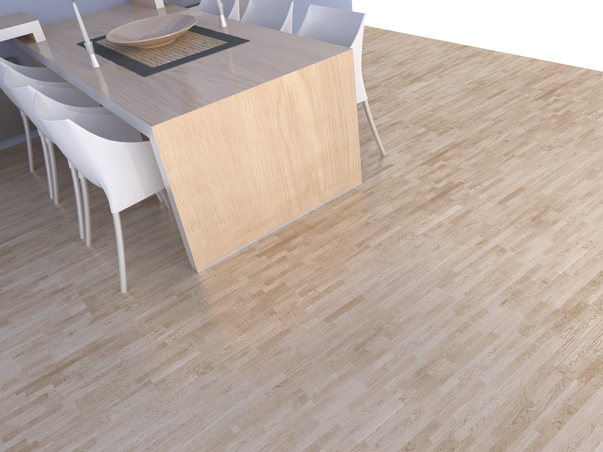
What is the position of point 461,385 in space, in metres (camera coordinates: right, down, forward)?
(0.52, 0.52, 1.70)

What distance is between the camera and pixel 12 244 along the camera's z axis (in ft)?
8.97

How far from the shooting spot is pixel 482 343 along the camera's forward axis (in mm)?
1826

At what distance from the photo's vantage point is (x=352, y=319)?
1994mm

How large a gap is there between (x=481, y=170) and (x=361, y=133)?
825 millimetres

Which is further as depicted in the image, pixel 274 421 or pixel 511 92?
pixel 511 92

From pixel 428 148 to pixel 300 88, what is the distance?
104 centimetres

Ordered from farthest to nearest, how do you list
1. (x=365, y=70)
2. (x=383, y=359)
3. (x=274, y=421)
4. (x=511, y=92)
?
(x=365, y=70), (x=511, y=92), (x=383, y=359), (x=274, y=421)

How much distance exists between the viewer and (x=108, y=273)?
95.6 inches

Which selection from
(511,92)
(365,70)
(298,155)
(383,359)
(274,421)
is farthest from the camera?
(365,70)

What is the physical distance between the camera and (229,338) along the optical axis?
2.00 m

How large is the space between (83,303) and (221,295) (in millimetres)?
613

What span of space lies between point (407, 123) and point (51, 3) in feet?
8.45

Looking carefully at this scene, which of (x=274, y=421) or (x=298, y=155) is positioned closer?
(x=274, y=421)

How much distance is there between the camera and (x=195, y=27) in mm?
3041

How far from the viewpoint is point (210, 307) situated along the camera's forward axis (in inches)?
84.7

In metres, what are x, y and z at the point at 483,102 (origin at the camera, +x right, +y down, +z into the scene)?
(1.19, -0.81, 3.41)

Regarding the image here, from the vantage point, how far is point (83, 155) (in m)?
2.01

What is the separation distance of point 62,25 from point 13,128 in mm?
804

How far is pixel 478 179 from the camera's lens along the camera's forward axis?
2671 millimetres

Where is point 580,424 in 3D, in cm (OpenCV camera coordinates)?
(82, 59, 154)

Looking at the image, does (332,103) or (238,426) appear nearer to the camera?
(238,426)

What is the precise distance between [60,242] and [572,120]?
293 cm
